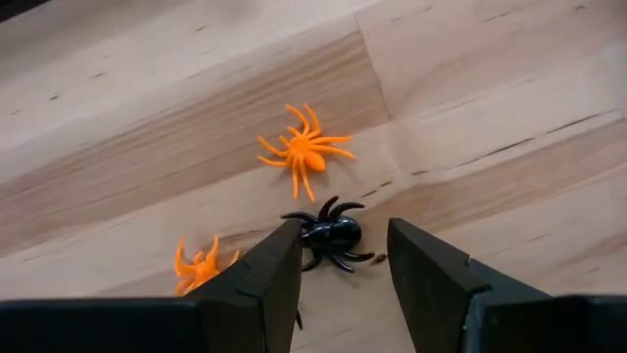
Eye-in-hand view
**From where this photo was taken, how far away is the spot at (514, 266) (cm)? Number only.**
10.7

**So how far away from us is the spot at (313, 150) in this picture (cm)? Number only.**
11.7

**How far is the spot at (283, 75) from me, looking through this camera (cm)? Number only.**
11.9

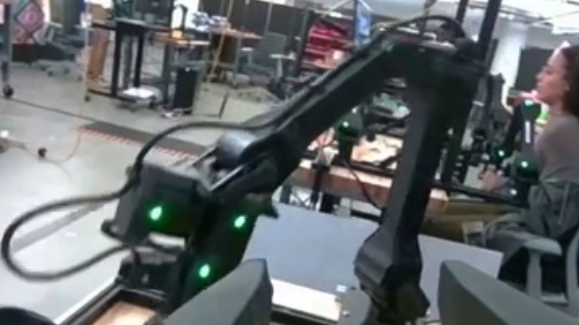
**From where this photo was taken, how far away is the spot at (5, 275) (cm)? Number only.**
236.7

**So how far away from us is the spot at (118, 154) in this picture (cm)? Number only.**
445.7

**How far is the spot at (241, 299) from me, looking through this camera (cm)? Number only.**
8.3

